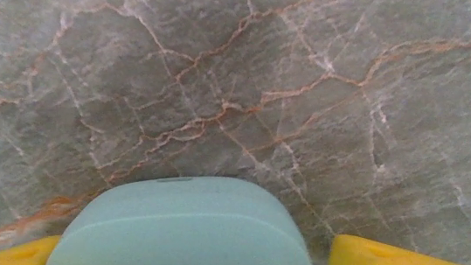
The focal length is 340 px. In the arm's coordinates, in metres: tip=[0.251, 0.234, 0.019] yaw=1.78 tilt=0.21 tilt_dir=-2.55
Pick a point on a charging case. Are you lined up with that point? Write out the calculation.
Charging case: at (176, 213)
Spot straight below the gripper: (203, 251)
Error right in the picture ≈ -0.003 m
Error up in the picture ≈ 0.023 m
Picture right, in the arm's axes = (cos(yaw), sin(yaw)) = (cos(1.78), sin(1.78)) = (-0.208, 0.978)
Picture up, in the arm's axes = (-sin(yaw), cos(yaw)) = (-0.978, -0.208)
Move = error right × picture right + error up × picture up = -0.003 × (-0.208, 0.978) + 0.023 × (-0.978, -0.208) = (-0.022, -0.008) m
New position = tip + move = (0.251, 0.234) + (-0.022, -0.008) = (0.229, 0.226) m
Distance to move = √((-0.022)² + (-0.008)²) = 0.023 m
Lined up (within 0.02 m)? 0.023 ≥ 0.02, so no
